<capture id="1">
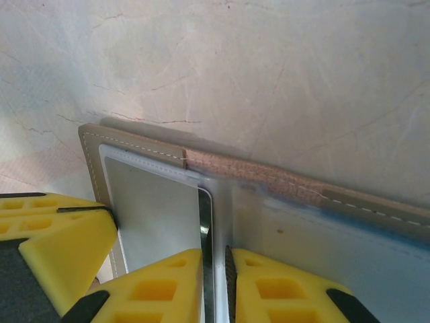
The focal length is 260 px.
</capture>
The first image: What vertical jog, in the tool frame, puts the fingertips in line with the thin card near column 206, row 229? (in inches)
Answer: up: 0.5 inches
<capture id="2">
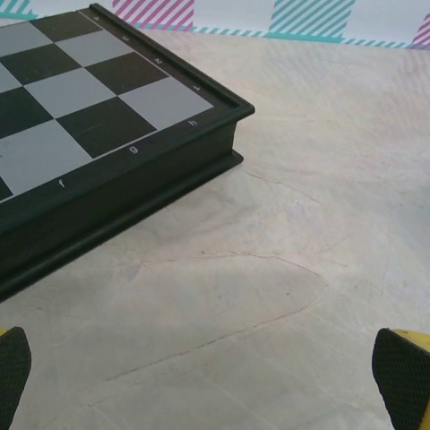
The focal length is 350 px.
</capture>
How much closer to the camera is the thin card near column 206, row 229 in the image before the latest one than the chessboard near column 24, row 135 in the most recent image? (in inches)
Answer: 3.5 inches
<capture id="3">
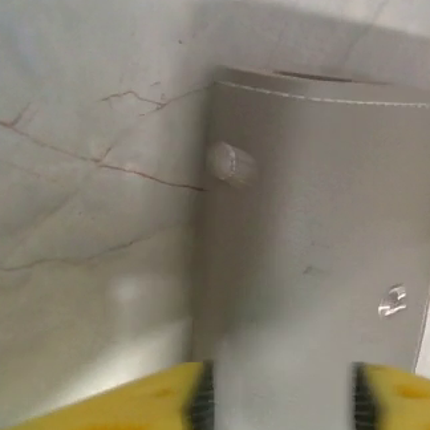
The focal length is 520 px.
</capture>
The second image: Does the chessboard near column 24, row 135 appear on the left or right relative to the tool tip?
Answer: left
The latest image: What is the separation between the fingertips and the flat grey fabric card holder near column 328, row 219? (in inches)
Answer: roughly 1.2 inches
